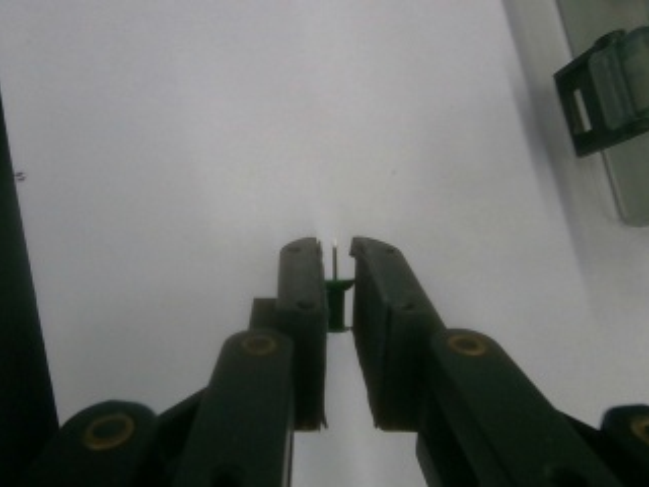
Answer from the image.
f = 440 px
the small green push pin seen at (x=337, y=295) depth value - 0.11 meters
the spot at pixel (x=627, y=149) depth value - 0.13 meters
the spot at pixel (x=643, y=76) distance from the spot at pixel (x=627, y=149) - 0.02 meters
